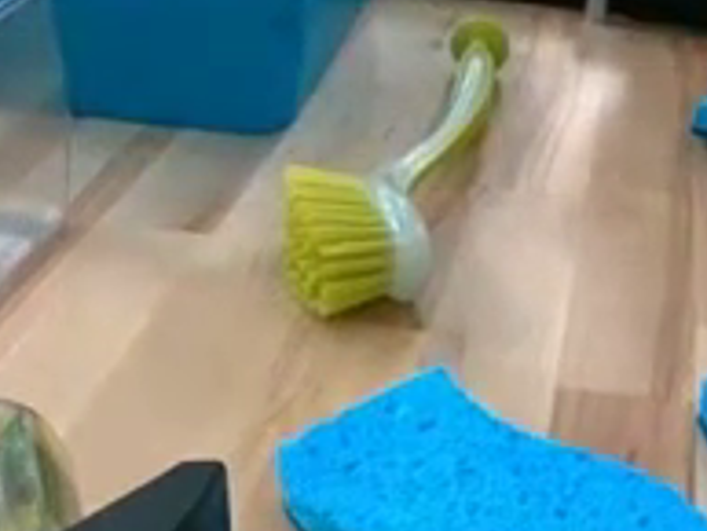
The surface at (225, 346) is at a depth of 0.39 m.
The distance between the lens and the surface at (93, 463) is 0.34 m.
The surface at (137, 371) sits 0.37 m from the camera.
The surface at (481, 298) has a depth from the camera of 0.42 m.
The range from the camera to the surface at (598, 294) is 0.42 m.
The distance separating the surface at (686, 261) and the surface at (137, 371) is roughly 0.21 m.
The estimated depth of the surface at (686, 261) from the camera is 0.45 m.
Along the camera's viewing axis, the surface at (243, 452) is 0.34 m out.
